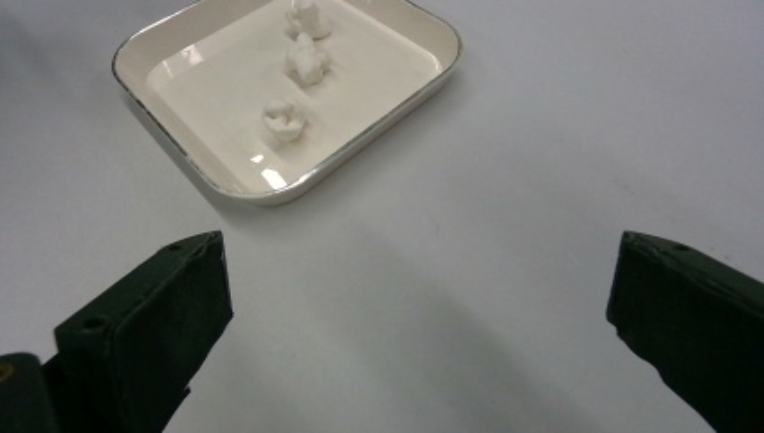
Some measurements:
Of the shallow white tray seen at [200, 71] and the white marshmallow seen at [281, 112], which sits deeper in the scene? Use a full sentence.
Answer:
Of the shallow white tray seen at [200, 71] and the white marshmallow seen at [281, 112], the one with the larger depth is the shallow white tray.
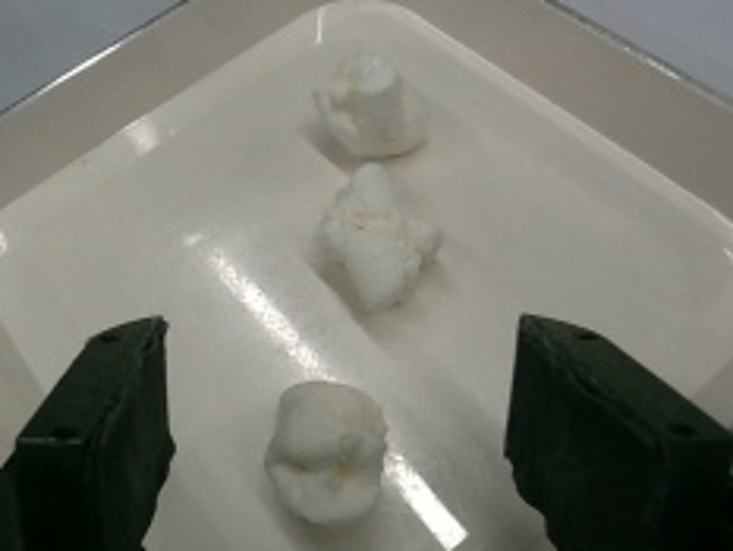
Of the white marshmallow seen at [325, 445] and the shallow cream rectangular tray seen at [643, 218], which sits deeper in the scene? Use a full sentence.
Answer:
Of the white marshmallow seen at [325, 445] and the shallow cream rectangular tray seen at [643, 218], the one with the larger depth is the shallow cream rectangular tray.
